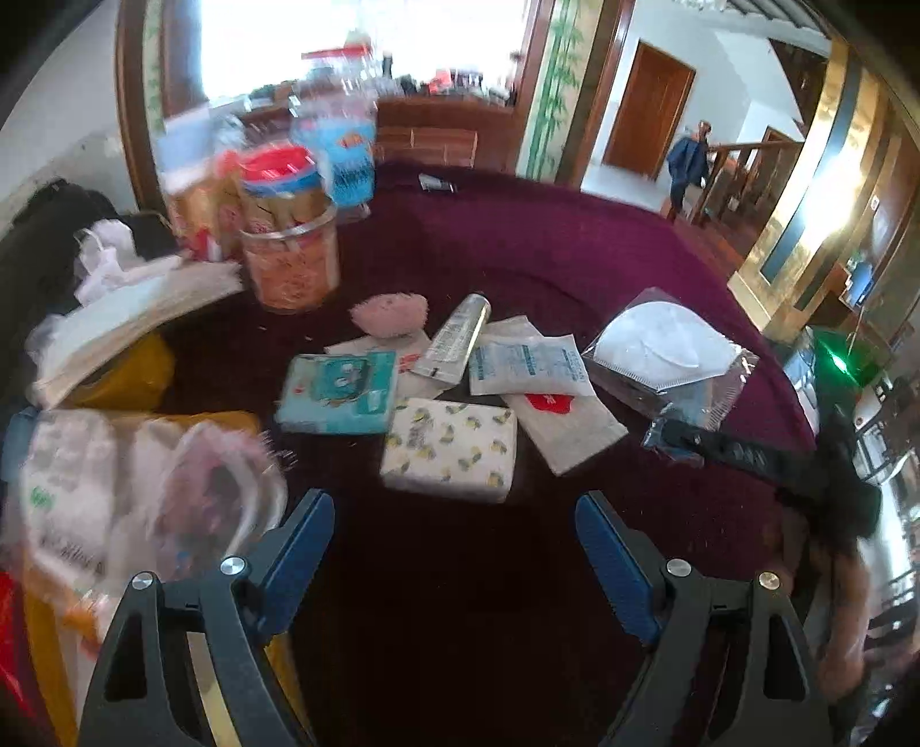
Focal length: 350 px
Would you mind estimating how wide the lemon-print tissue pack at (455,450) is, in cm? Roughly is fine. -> Around 7 centimetres, I'd say.
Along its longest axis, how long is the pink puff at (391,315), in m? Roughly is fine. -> I make the pink puff at (391,315) about 0.06 metres.
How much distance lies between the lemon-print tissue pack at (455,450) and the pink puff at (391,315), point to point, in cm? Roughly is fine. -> Best guess: 12 centimetres.
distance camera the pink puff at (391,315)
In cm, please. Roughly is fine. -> Somewhere near 26 centimetres.
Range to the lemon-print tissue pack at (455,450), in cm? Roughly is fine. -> Around 20 centimetres.
